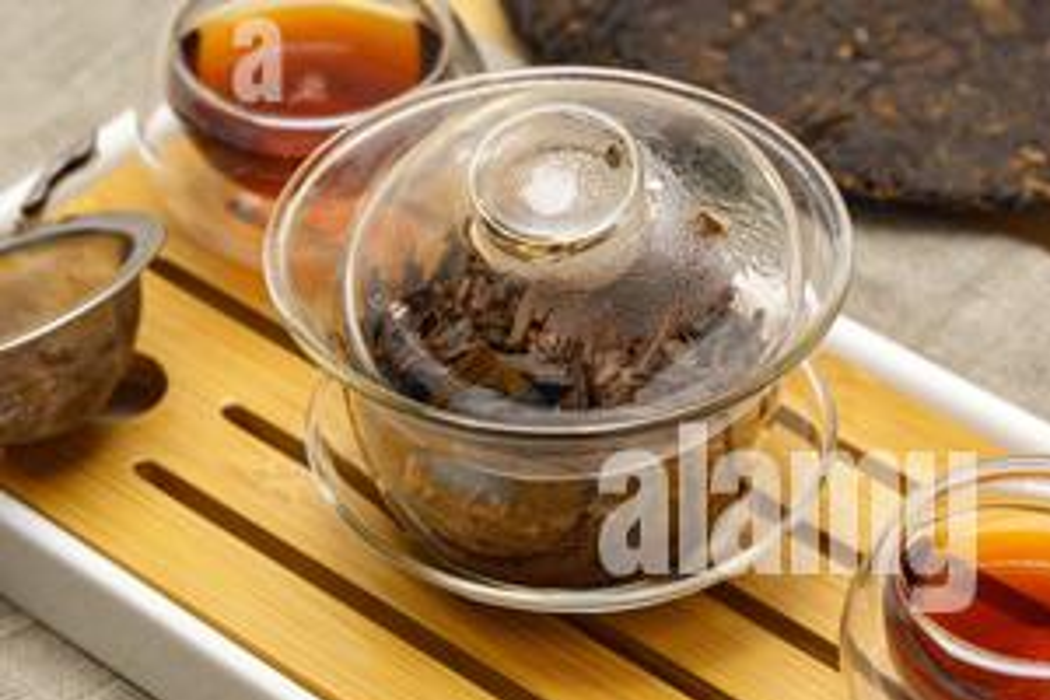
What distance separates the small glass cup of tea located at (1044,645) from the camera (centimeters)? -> 69.6 centimetres.
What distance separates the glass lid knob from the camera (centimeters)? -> 68.9 centimetres.
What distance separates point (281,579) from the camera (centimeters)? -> 73.6 centimetres.
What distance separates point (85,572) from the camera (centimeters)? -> 73.6 centimetres.
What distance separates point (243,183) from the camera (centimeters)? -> 80.2 centimetres.
